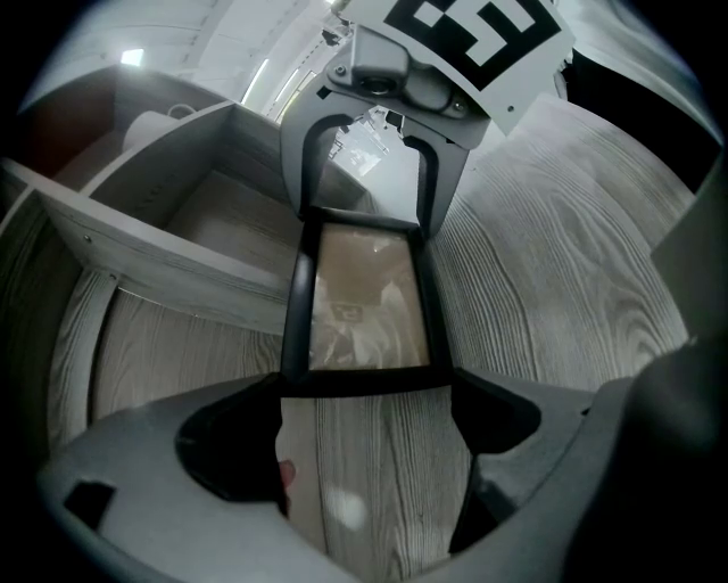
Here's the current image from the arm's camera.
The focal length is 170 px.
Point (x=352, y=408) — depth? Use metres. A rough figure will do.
Approx. 0.17 metres.

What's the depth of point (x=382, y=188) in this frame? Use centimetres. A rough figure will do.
Approx. 27 centimetres.

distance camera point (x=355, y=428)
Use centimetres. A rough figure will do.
Approx. 16 centimetres.

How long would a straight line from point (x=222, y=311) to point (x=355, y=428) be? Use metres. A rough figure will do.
Approx. 0.19 metres.

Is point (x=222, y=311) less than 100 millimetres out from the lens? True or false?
False.

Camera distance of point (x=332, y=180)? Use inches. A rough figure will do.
Approx. 11 inches.

